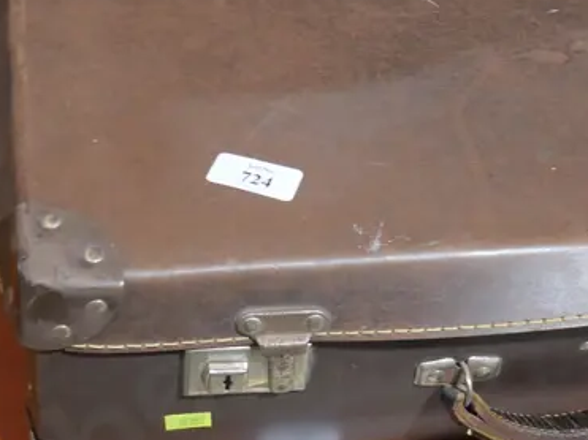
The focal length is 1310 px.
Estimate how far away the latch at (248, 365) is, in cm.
57.6
